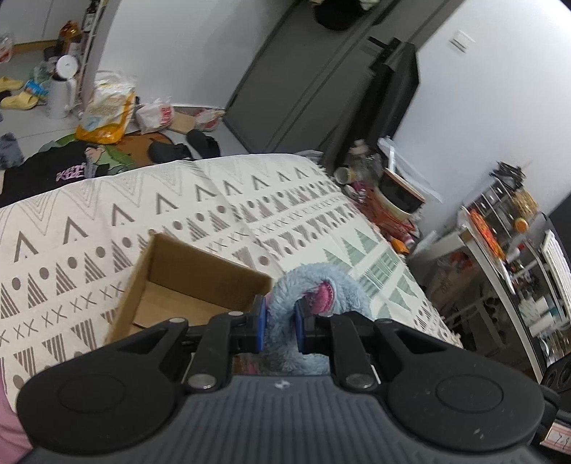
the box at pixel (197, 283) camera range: 31 cm.
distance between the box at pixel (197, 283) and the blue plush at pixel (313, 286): 20 cm.
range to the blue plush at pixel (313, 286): 14 cm.
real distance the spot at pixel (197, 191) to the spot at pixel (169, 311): 23 cm.
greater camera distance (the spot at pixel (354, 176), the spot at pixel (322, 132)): The spot at pixel (322, 132).
